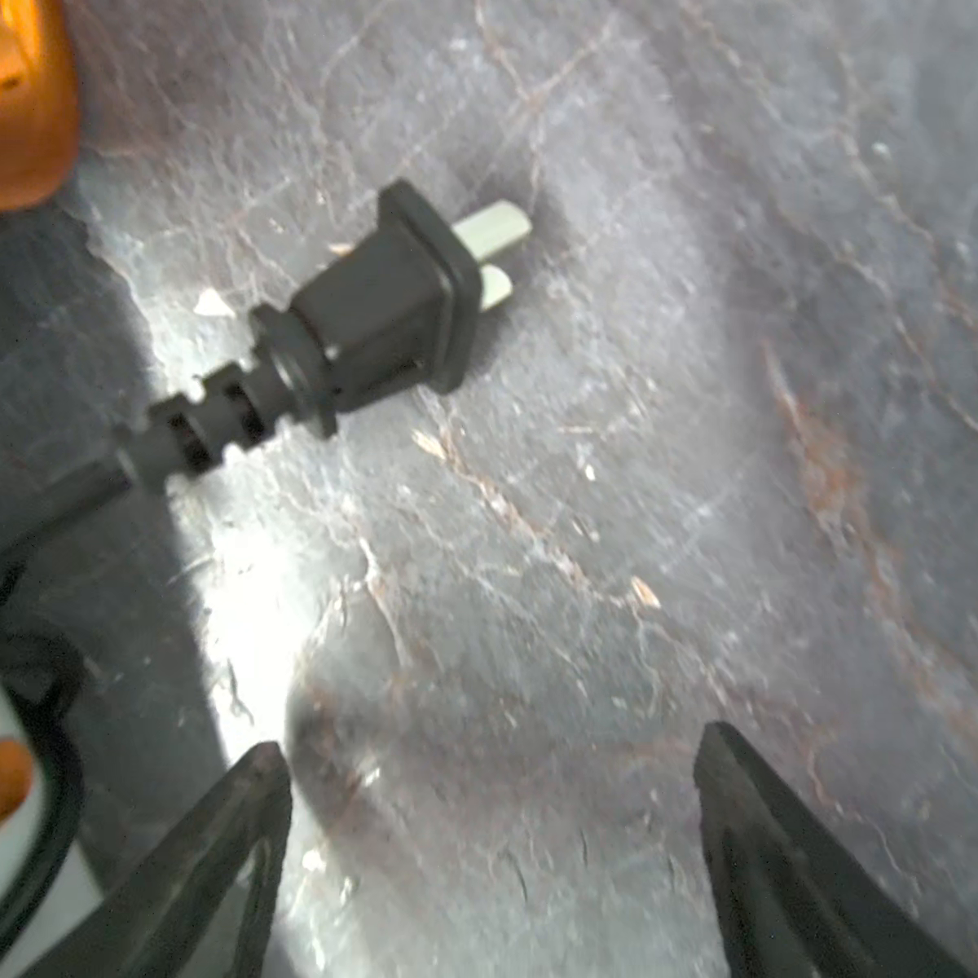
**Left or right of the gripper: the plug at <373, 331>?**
From the hand's current position, the plug at <373, 331> is to the left.

